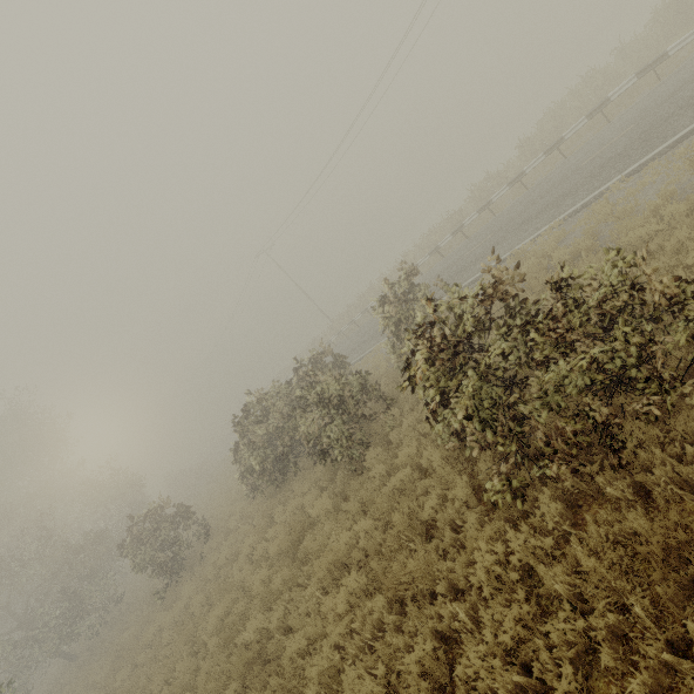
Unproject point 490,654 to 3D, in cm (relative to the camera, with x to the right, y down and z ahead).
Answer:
(159, 339, 400)

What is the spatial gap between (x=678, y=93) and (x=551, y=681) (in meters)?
15.7

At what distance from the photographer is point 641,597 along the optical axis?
350 cm

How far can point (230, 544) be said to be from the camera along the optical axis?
14.8 m

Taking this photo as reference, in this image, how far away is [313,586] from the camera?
7733mm

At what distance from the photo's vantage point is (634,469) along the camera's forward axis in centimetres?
413

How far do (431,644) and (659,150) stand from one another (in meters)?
12.5

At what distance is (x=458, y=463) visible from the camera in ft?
23.0

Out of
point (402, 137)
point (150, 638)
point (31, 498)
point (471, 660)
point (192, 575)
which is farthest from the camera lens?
point (402, 137)

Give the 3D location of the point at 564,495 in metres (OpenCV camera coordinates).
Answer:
(2.91, 1.99, 4.89)

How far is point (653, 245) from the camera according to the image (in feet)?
22.8

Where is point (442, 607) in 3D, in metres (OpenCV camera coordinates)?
(1.31, 3.57, 4.99)

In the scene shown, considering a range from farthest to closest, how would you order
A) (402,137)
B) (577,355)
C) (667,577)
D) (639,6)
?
(402,137) > (639,6) > (577,355) > (667,577)

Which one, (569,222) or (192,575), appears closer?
(569,222)

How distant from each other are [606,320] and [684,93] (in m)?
11.8

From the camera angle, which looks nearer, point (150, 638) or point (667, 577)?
point (667, 577)

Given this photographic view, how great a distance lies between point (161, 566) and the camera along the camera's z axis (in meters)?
15.9

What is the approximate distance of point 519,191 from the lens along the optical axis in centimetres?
2036

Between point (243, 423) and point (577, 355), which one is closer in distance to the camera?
point (577, 355)

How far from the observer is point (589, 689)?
3315 millimetres

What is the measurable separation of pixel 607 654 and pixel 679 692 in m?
0.49

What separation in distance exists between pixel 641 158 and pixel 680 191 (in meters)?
3.19
